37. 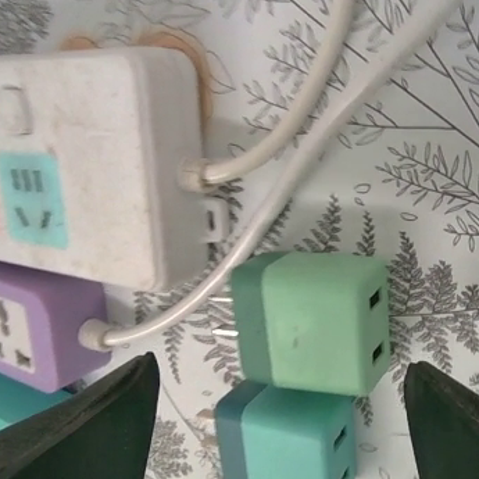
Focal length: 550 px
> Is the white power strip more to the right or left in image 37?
left
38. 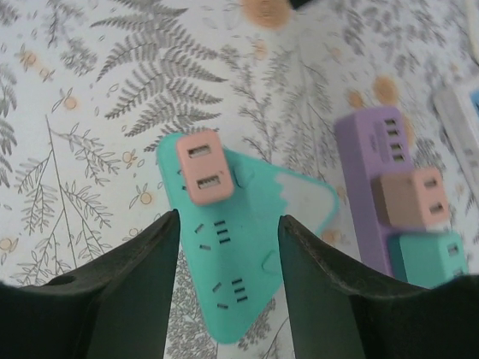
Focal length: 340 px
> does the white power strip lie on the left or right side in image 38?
right
